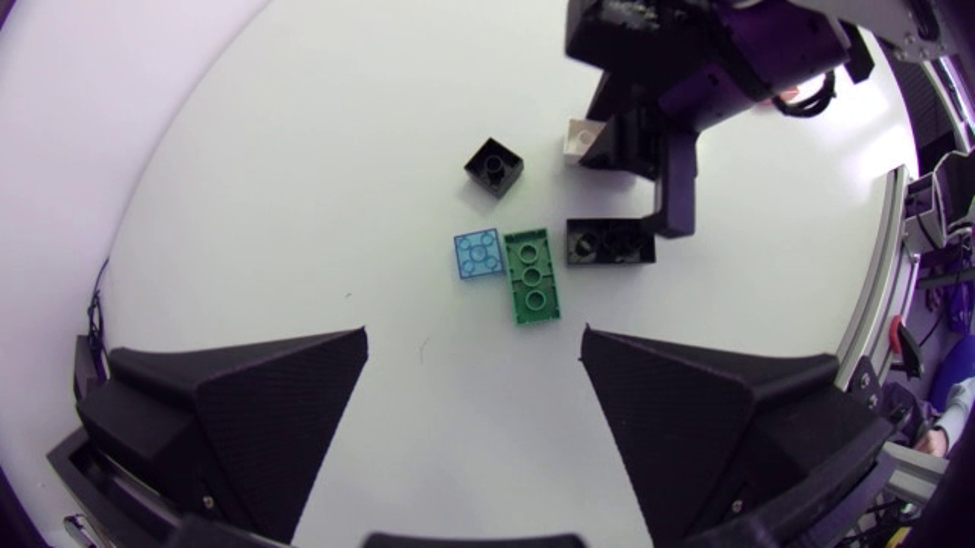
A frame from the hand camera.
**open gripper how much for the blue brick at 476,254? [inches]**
1.2

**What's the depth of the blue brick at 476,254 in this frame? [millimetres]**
241

